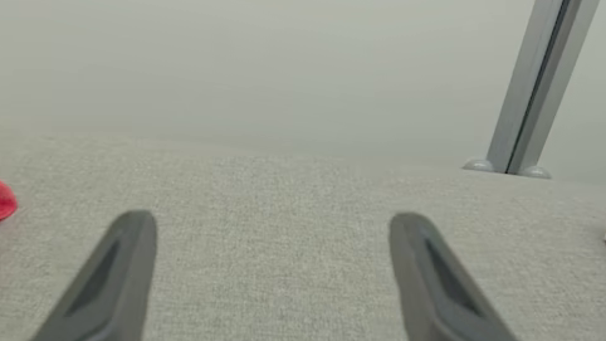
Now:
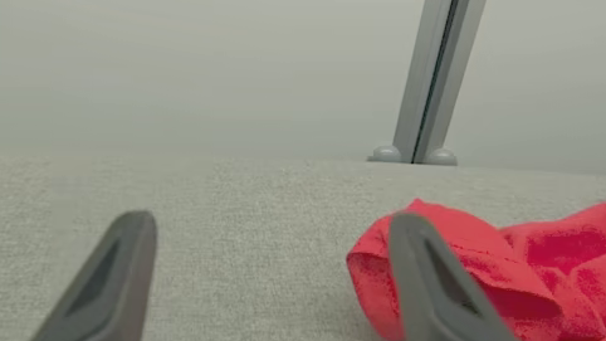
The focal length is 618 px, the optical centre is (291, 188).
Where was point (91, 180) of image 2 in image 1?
[222, 167]
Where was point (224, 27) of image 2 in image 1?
[332, 36]
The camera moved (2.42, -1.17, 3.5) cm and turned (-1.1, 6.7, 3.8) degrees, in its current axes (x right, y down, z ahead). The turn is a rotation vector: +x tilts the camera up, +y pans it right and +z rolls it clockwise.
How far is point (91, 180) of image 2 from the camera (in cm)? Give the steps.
Match in image 1: (222, 167)
Lens distortion: small
Without the rotation = (222, 167) rotated by (1.1, -6.7, -3.8) degrees = (146, 162)
Parallax in x = 146 - 91 = 55 px
Pixels from centre = 146 - 291 = -145 px
Depth = (focal length * move right - pixels from centre * move ahead) / parallax = (618 * 2.42 - (-145) * 3.5) / 55 = (1495.56 - (-507.5)) / 55 = 2003.06 / 55 = 36.4 cm
